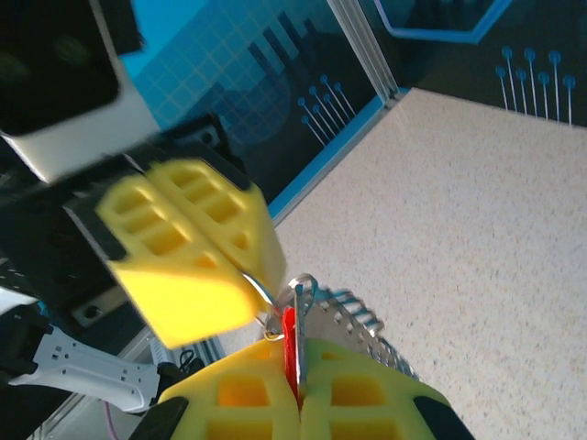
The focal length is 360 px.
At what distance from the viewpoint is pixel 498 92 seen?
24.94 inches

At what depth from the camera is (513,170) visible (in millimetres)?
579

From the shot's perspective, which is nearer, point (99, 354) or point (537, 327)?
point (537, 327)

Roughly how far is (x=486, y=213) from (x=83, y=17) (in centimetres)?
58.8

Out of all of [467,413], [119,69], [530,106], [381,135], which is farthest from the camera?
[381,135]

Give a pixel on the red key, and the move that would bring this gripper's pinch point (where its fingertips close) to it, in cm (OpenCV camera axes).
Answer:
(289, 331), offset (-0.3, -1.2, -1.6)

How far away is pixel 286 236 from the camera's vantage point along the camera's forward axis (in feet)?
2.620

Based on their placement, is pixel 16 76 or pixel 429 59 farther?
pixel 429 59

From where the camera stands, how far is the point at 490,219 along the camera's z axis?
557 millimetres

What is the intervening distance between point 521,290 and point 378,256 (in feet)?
0.738

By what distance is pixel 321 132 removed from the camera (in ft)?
2.915

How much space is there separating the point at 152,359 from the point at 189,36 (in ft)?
2.272

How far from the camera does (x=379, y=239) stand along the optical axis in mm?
654

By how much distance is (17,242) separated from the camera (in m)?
0.122

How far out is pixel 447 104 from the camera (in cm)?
74.5

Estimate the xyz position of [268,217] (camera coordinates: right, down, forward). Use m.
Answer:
(-0.008, -0.002, 0.115)

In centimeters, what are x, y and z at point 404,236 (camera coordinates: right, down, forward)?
(19.3, 2.2, 62.8)

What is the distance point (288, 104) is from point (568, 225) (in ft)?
1.894
